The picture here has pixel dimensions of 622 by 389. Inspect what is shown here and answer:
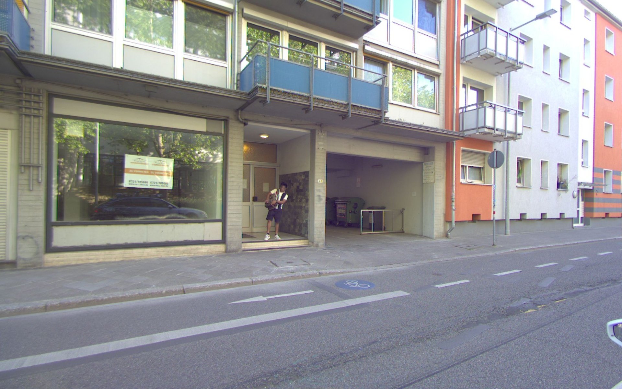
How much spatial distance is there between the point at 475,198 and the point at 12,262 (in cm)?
1433

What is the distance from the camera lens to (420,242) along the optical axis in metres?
10.6

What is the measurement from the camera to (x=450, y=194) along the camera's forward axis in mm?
12145

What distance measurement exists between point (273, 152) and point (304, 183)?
2525mm

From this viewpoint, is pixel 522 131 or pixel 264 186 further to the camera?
pixel 522 131

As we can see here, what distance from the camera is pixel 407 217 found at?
1336cm

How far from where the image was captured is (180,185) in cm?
1533

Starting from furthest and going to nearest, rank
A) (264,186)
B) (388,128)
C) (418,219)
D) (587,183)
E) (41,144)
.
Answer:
(587,183), (418,219), (264,186), (388,128), (41,144)

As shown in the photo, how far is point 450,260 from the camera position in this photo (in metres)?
8.35

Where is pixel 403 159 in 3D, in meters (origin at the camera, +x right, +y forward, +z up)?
(3.82, 13.54, 1.52)

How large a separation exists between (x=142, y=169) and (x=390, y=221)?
9.76 meters

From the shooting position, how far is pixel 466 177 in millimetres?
13406

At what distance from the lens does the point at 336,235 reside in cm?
1113

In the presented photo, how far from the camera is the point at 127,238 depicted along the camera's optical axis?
23.4ft

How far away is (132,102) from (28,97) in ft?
5.85

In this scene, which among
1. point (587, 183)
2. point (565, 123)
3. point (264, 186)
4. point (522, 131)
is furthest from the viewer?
point (587, 183)

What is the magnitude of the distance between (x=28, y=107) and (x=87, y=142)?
6953 millimetres

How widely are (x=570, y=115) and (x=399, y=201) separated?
1183 centimetres

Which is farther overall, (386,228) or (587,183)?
(587,183)

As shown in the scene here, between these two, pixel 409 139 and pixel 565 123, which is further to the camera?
pixel 565 123

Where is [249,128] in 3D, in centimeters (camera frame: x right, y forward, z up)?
(-190, 953, 195)

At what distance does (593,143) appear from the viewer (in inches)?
745

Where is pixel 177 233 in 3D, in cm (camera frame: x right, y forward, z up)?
(-327, 766, -85)
